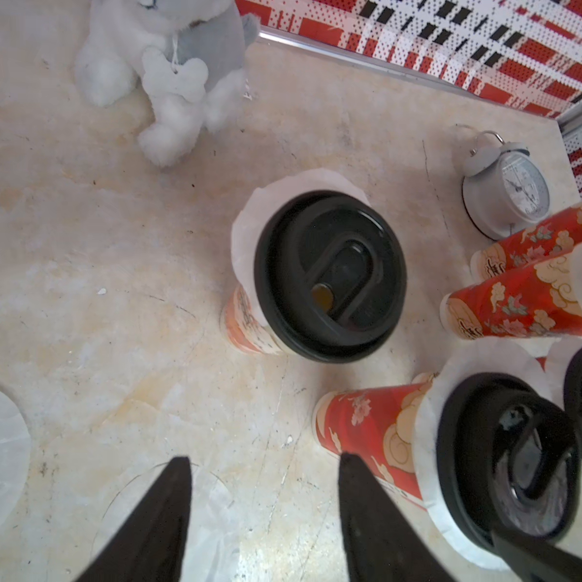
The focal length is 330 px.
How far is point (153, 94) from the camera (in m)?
0.280
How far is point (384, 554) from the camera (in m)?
0.063
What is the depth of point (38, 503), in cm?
24.9
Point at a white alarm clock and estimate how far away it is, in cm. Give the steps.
Location: (506, 190)
Opposite edges: (463, 198), (535, 165)
Apparent span = sqrt((535 - 463)**2 + (198 - 165)**2) = 79 px
Physical span ~ 11.2 cm
Distance from the camera = focal length * physical span / apparent span = 330 * 11.2 / 79 = 46.8 cm
